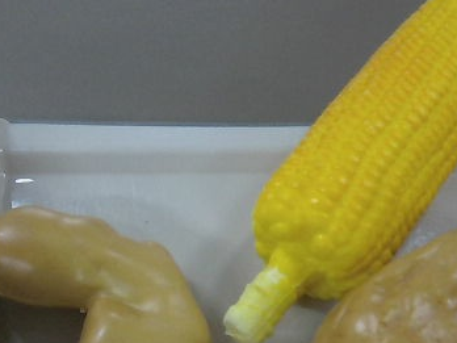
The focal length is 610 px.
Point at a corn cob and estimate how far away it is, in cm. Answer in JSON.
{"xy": [335, 212], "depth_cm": 20.8}
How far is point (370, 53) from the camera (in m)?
0.321
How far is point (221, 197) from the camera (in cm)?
26.2
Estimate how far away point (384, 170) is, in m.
0.216
